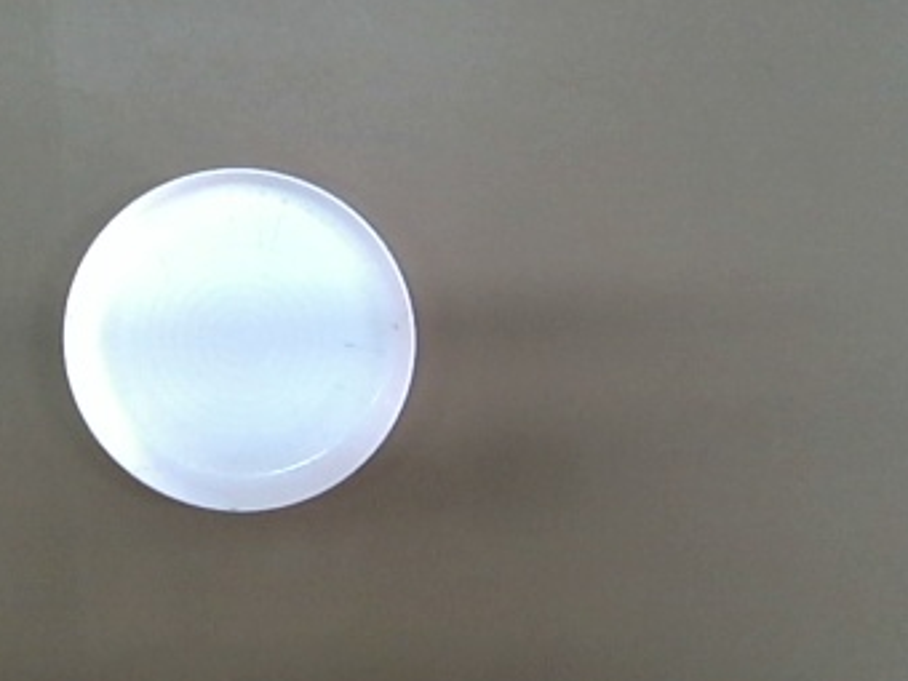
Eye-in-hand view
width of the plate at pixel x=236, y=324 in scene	18.5 cm.
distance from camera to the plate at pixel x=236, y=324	55.9 cm.
